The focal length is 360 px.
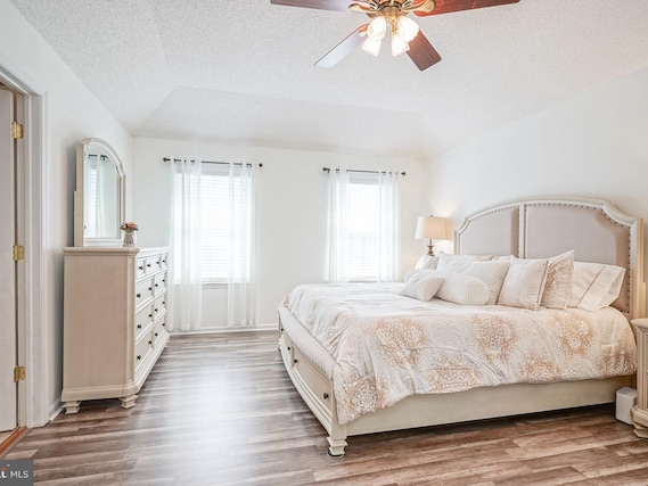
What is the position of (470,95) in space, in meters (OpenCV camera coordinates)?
(1.48, -1.50, 3.66)

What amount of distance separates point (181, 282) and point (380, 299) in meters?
2.78

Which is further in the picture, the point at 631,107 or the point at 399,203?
the point at 399,203

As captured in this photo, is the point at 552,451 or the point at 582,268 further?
the point at 582,268

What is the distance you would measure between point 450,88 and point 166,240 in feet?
12.2

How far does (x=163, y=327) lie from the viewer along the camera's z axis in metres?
3.93

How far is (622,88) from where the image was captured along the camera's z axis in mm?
2842

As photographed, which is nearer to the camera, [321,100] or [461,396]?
[461,396]

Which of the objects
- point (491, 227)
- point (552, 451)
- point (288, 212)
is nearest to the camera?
point (552, 451)

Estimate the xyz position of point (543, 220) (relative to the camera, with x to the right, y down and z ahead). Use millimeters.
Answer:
(2019, -209, 3335)

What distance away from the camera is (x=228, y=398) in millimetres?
2720

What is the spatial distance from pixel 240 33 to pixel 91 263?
208 centimetres

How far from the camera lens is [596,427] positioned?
242 centimetres

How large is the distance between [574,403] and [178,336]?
4.07 metres

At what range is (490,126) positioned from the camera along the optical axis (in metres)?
4.08

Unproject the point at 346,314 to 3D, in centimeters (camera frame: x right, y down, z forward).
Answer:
(14, 46, 229)

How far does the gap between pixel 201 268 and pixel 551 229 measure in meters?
3.88

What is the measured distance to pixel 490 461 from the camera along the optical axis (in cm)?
201

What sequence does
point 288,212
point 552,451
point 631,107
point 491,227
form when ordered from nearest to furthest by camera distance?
point 552,451, point 631,107, point 491,227, point 288,212

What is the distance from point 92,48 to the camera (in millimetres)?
2614

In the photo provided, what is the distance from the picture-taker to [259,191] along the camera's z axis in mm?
4831

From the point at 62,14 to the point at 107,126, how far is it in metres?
1.42

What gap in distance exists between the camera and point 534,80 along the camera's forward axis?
316 cm
